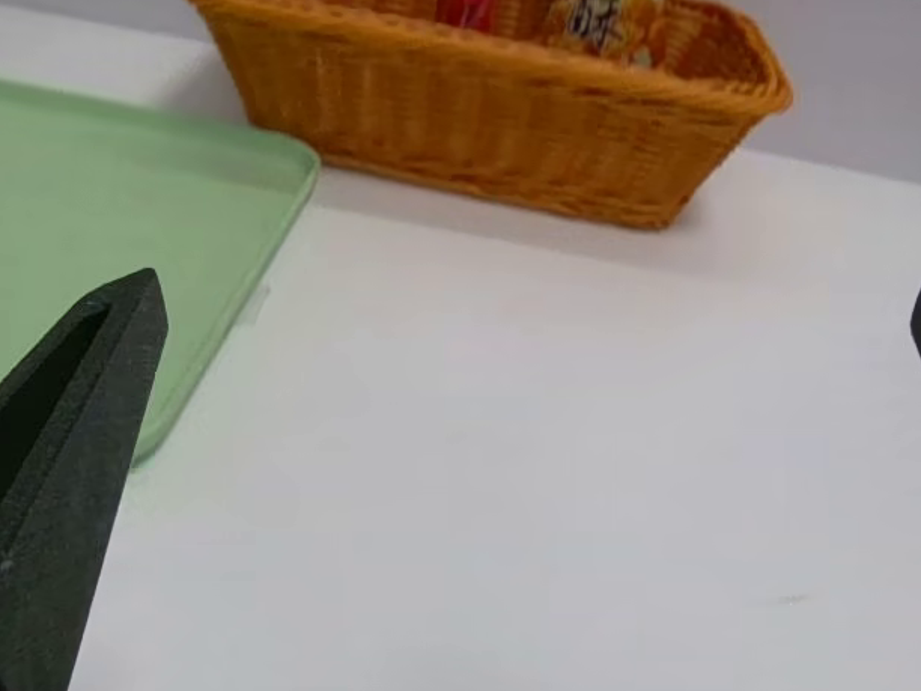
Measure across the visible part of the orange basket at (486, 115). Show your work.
True size ≈ 25.4 cm
Edge pixels: (201, 15), (747, 131)
Size in the image = √((747 − 201)² + (131 − 15)²) = 558 px
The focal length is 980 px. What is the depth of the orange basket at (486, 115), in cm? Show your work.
Distance = focal length × true size / size in the image = 980 × 25.4 / 558 = 44.6 cm
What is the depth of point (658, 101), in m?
0.436
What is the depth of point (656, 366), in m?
0.390
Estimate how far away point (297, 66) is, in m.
0.458
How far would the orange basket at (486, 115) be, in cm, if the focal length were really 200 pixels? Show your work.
Distance = focal length × true size / size in the image = 200 × 25.4 / 558 = 9.1 cm
